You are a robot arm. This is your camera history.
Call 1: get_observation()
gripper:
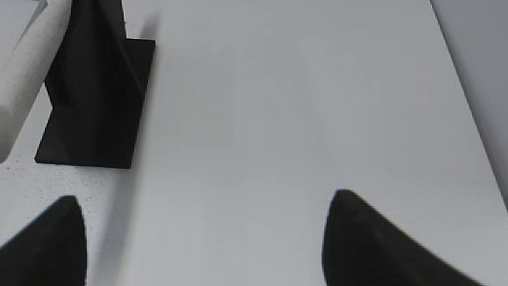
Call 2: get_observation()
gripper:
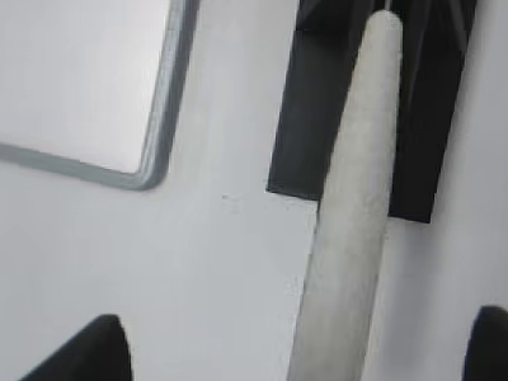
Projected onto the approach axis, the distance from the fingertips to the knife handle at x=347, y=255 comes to 1.6 inches.
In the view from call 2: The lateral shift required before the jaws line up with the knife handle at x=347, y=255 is 0.5 inches to the right.
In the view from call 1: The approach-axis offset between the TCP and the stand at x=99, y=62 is 10.8 inches.
